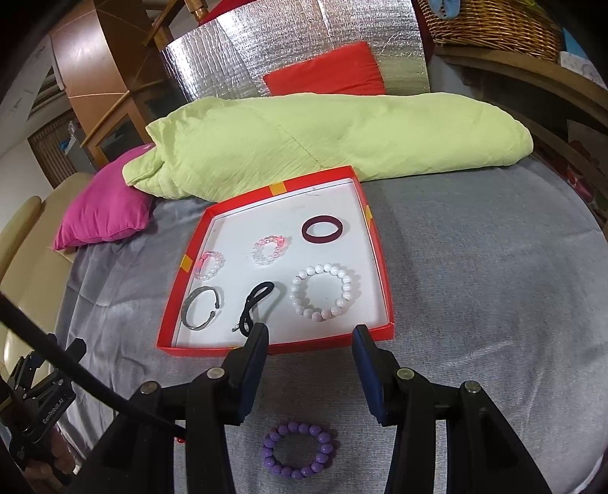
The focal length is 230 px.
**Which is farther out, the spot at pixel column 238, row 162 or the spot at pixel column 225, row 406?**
The spot at pixel column 238, row 162.

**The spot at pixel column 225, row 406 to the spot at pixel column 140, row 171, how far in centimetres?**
Roughly 56cm.

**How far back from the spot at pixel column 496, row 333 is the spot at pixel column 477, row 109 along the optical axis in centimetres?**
Roughly 10cm.

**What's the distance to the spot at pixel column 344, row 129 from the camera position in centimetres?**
Roughly 32cm.

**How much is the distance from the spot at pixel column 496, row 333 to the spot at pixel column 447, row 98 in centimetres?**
Roughly 41cm.

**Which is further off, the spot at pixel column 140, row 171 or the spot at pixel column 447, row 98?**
The spot at pixel column 140, row 171.

